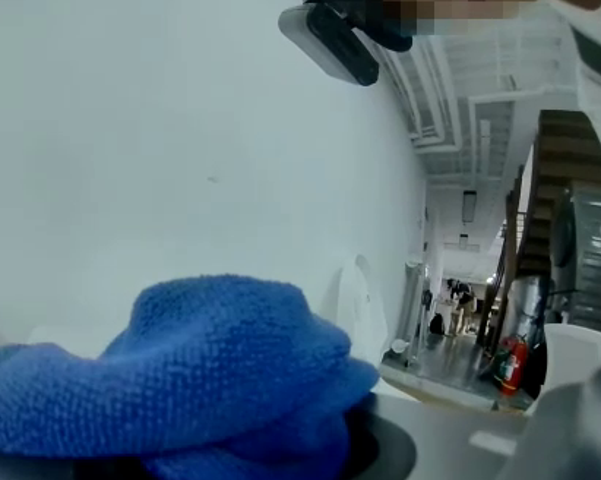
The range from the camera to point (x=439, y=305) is 5653 mm.
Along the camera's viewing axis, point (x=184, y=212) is 447 mm out.
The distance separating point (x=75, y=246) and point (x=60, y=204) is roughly 83 mm.
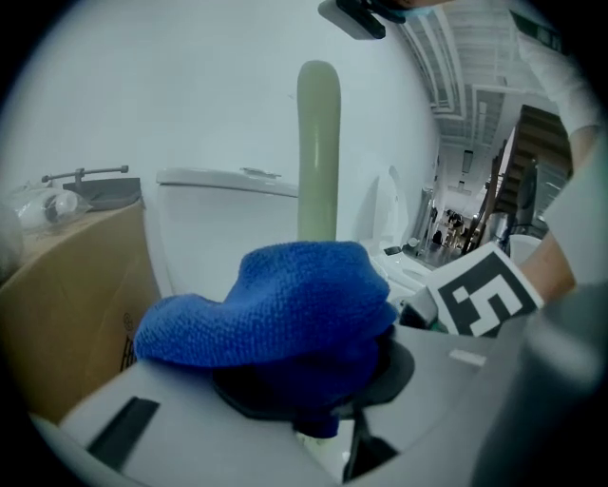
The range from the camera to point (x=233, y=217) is 238 mm.
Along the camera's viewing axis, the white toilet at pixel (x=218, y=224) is 228 mm out.
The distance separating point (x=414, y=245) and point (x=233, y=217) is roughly 2334 mm.
